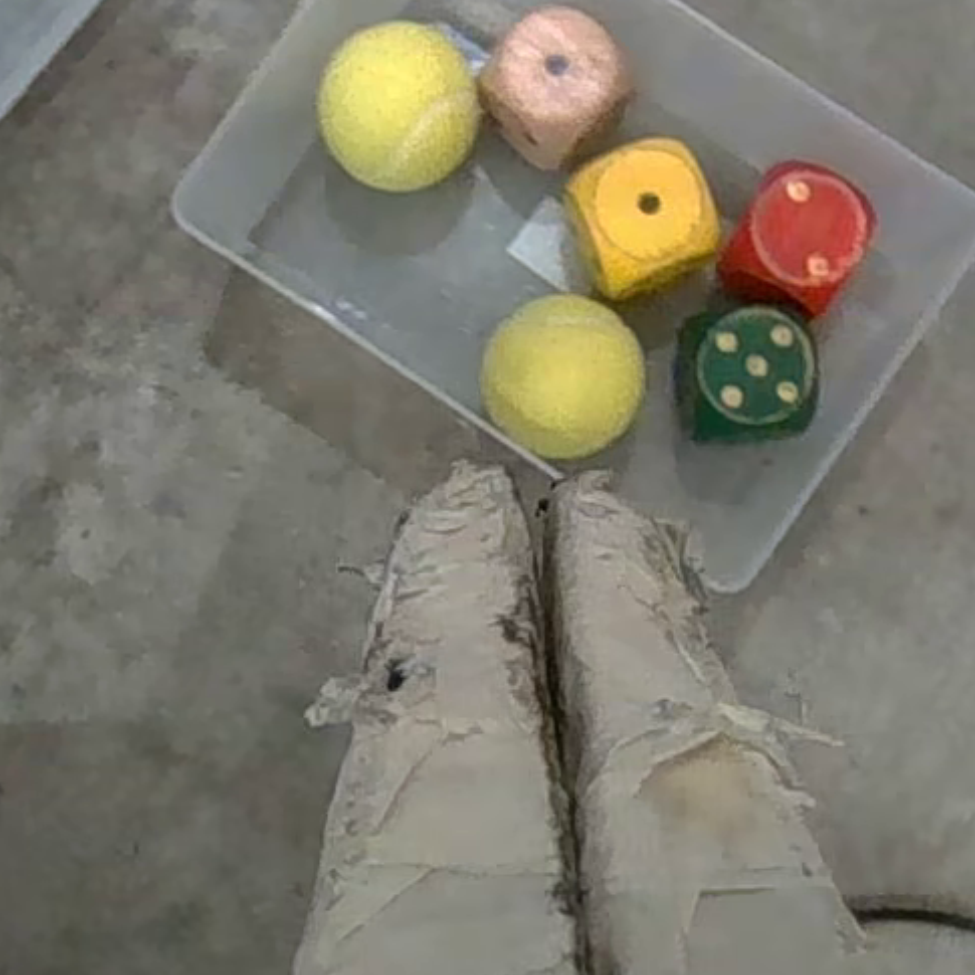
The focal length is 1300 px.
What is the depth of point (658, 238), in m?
0.499
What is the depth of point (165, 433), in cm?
56.1
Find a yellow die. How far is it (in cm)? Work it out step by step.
Location: (644, 214)
Opposite edges: (616, 148), (668, 279)
Apparent size = √((668 − 616)² + (279 − 148)²) = 141 px
Physical size ≈ 5.4 cm
Distance = focal length × physical size ÷ apparent size = 1300 × 5.4 ÷ 141 = 49.8 cm
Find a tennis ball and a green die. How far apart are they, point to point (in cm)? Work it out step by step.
Tennis ball: pixel (393, 89), depth ≈ 49.6 cm
Green die: pixel (742, 344), depth ≈ 49.7 cm
Difference in the image plane ≈ 16.7 cm
Depth difference = 49.7 − 49.6 = 0.1 cm
Distance = √(difference in the image plane² + depth difference²) = √(16.7² + 0.1²) = 16.7 cm
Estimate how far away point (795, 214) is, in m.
0.497
